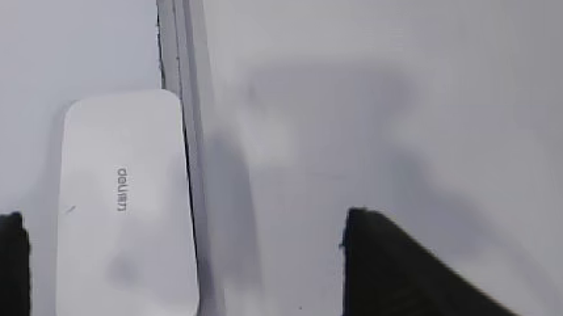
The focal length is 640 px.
Input: You're trying to reach the white eraser. Move left or right?
Output: left
Input: How far forward of the tool tip is the white eraser, along the tool axis? Use cm. Just the number.
Output: 14.8
